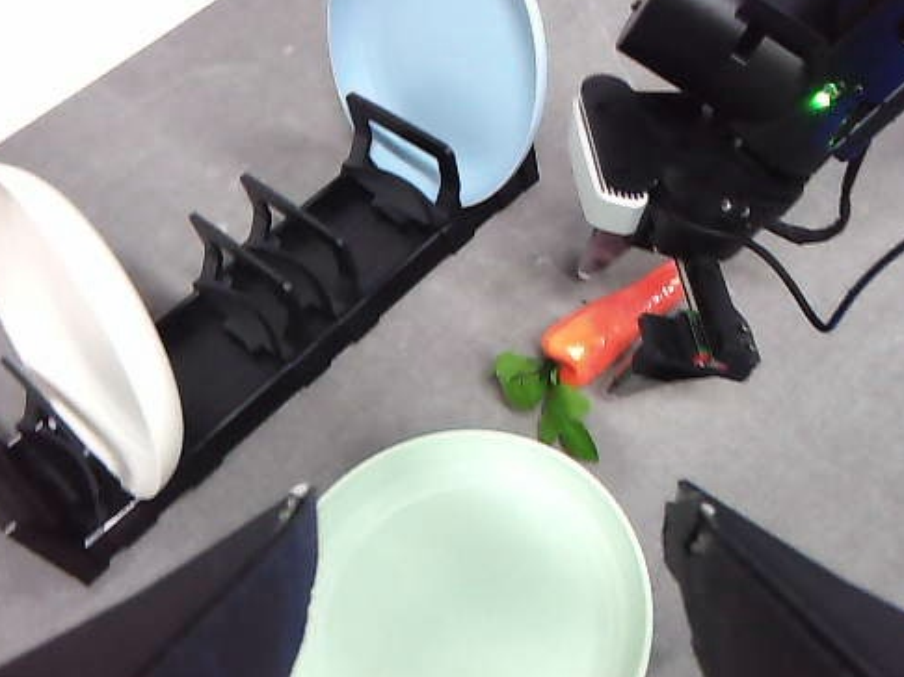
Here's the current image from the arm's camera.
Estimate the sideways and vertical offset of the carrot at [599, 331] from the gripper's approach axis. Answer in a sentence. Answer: The in-plane displacement from the gripper axis to the carrot at [599, 331] amounts to 2.5 in to the right and 3.9 in down.
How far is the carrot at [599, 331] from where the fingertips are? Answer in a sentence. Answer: The distance separating the carrot at [599, 331] from the fingertips is 14.9 in.
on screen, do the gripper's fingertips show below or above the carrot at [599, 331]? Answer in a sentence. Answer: In the 2D image, the gripper's fingertips are below the carrot at [599, 331].
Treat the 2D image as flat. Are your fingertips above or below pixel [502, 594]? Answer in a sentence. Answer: The fingertips appear above pixel [502, 594] in the 2D image.
